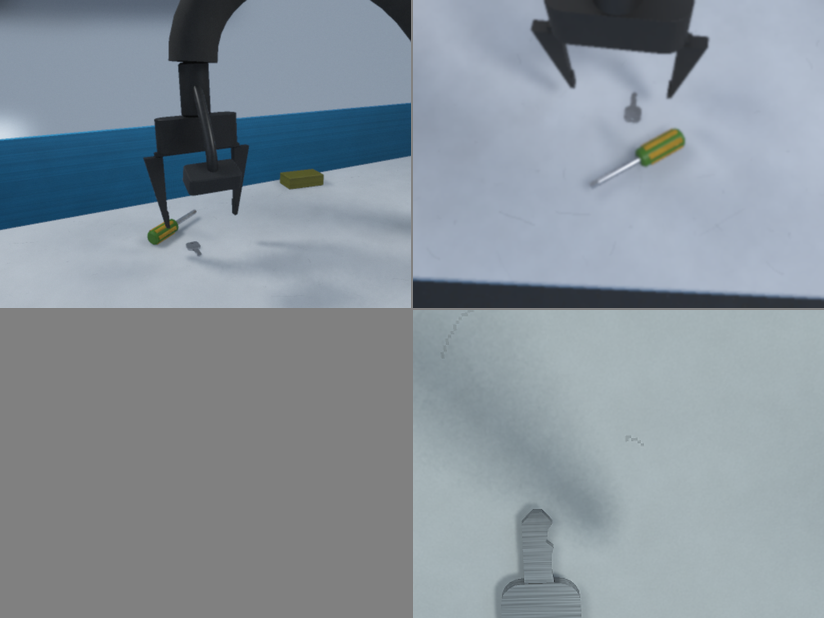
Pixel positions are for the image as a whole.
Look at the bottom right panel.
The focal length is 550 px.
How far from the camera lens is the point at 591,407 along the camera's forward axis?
131 mm

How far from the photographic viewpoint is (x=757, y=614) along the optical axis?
6.06 inches

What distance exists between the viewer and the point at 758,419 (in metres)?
0.138

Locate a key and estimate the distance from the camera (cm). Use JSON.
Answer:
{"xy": [540, 597], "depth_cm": 14.0}

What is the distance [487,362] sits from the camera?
0.125 metres

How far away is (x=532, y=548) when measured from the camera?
136 mm

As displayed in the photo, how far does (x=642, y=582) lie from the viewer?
147 mm
